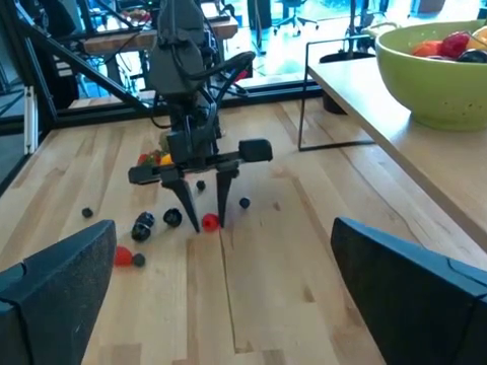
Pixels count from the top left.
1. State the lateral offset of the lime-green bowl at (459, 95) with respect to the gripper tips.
right by 18.4 centimetres
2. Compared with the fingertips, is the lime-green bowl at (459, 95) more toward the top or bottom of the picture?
top
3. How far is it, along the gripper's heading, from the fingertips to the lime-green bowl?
around 15.9 centimetres
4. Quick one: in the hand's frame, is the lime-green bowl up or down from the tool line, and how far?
up by 3.1 centimetres
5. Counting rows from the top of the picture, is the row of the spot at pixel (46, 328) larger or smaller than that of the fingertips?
larger
